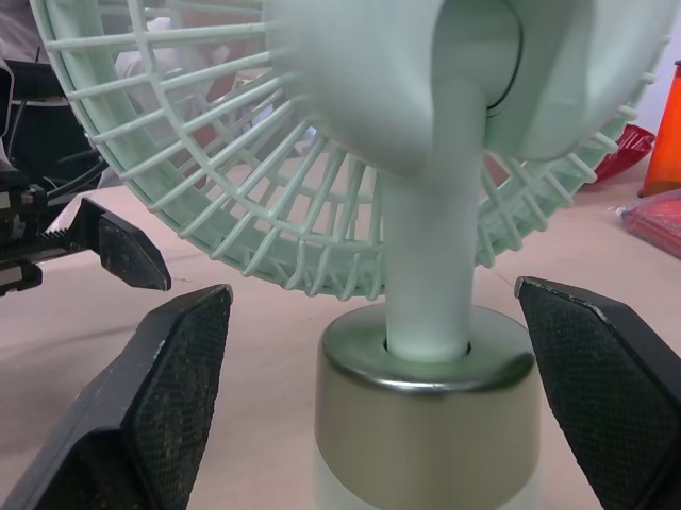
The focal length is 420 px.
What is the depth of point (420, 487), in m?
0.098
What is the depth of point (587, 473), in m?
0.073
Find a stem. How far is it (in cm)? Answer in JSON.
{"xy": [431, 209], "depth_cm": 8.2}
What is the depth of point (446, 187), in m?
0.078
